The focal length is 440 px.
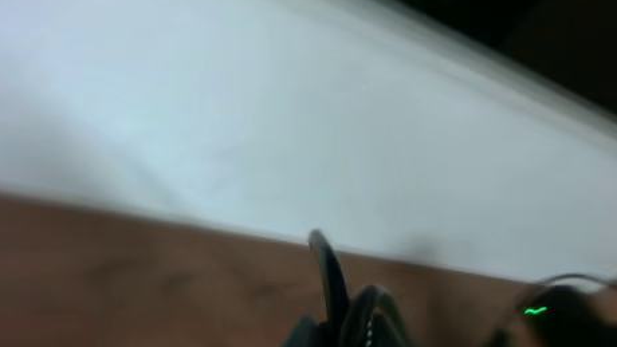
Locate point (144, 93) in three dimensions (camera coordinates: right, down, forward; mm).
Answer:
(-172, -85, 477)

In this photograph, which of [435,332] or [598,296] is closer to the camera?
[435,332]

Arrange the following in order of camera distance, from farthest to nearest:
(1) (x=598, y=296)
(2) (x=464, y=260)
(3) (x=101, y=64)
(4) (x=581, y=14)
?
(1) (x=598, y=296) → (2) (x=464, y=260) → (4) (x=581, y=14) → (3) (x=101, y=64)

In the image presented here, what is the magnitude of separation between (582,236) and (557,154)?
0.287 metres

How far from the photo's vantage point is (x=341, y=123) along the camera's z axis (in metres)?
0.530

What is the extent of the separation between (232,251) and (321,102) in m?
0.256

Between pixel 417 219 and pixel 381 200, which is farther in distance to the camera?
pixel 417 219

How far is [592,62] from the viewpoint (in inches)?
22.00

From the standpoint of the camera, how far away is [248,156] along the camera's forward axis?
1.830ft

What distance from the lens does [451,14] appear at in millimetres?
495

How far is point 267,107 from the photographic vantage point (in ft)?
1.651

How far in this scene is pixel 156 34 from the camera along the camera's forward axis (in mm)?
427

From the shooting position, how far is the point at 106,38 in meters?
0.428

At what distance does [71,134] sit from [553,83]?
608 mm

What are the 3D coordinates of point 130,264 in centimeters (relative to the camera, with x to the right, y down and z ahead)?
(-21.5, 11.1, 54.5)

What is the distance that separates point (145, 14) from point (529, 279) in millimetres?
881

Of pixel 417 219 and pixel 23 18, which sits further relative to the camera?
pixel 417 219

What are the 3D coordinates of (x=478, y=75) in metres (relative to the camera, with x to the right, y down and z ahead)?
(0.198, -0.114, 0.494)

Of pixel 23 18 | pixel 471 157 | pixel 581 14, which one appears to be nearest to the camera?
pixel 23 18

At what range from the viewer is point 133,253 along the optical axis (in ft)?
1.824

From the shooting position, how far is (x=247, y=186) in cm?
59.9

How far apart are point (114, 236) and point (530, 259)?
74.8 centimetres

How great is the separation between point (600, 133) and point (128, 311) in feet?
2.180
